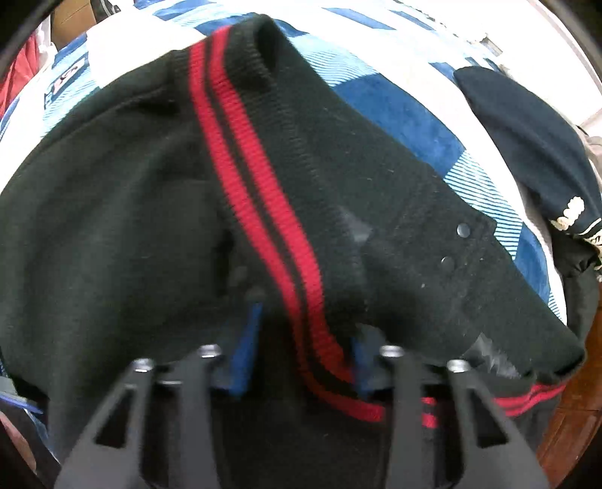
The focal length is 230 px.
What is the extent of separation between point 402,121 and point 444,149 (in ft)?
0.228

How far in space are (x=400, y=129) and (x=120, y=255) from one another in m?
0.305

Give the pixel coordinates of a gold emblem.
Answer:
(570,213)

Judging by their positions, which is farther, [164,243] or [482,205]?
[482,205]

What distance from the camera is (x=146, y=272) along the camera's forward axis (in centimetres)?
10.9

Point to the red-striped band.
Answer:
(263, 187)

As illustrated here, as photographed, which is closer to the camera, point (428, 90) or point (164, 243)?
point (164, 243)

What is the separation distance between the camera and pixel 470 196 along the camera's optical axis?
0.728 feet

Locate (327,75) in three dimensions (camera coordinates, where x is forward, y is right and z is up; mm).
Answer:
(242, 36, 235)

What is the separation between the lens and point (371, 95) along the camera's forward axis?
0.805 feet

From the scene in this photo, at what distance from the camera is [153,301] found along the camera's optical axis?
110 mm

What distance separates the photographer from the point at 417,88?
0.271 metres

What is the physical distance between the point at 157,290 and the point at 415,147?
29.3 centimetres

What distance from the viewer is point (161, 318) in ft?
0.366

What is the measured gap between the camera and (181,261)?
0.391 ft

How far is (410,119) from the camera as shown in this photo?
0.809 ft

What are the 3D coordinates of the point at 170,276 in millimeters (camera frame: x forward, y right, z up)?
(116, -74, -14)

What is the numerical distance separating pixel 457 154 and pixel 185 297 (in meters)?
0.353
